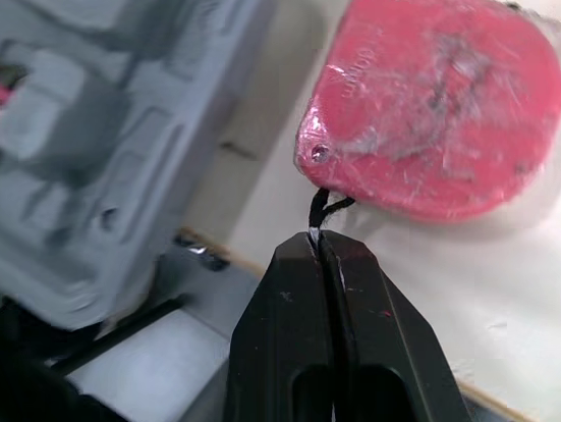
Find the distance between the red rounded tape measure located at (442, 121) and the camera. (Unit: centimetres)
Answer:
9.2 cm
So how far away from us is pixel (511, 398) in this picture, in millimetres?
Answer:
98 mm
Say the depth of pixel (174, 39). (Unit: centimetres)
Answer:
11.5 cm
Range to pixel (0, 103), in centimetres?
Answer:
12.2 cm
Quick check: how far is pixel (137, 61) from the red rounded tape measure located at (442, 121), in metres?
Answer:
0.087 m
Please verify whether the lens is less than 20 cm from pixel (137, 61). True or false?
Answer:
true
